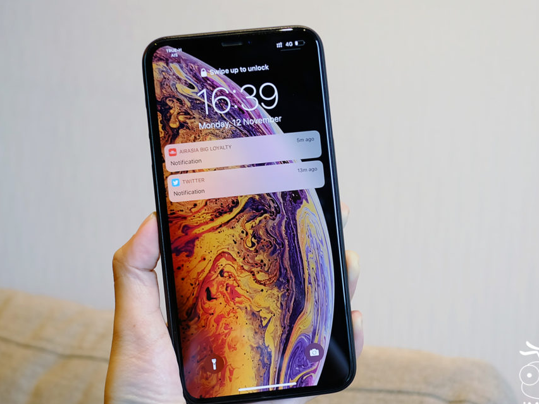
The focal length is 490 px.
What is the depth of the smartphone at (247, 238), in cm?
20.7
